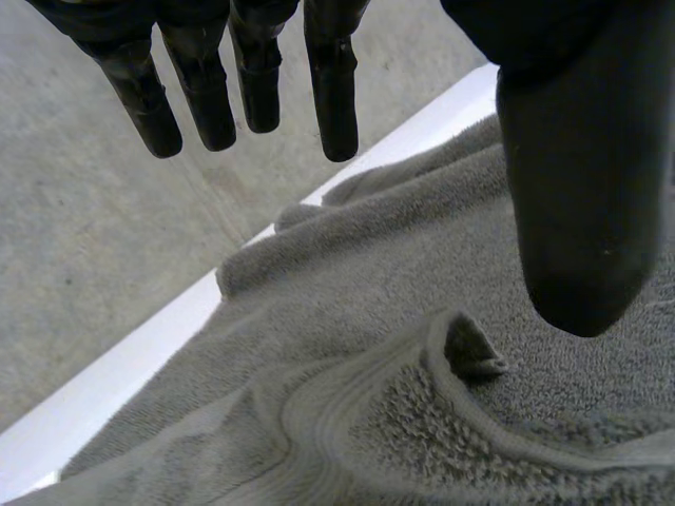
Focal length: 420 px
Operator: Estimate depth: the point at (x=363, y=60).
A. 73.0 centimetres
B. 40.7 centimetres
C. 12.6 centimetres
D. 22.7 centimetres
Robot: A
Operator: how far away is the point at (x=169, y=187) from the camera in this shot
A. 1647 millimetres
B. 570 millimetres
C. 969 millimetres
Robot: B
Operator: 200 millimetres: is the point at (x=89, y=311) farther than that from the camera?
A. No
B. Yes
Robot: B
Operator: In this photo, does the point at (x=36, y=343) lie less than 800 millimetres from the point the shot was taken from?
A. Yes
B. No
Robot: A
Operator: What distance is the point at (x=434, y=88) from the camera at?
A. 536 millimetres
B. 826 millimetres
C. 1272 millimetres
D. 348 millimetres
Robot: B
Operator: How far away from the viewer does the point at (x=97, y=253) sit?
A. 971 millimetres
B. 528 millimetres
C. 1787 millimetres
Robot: B
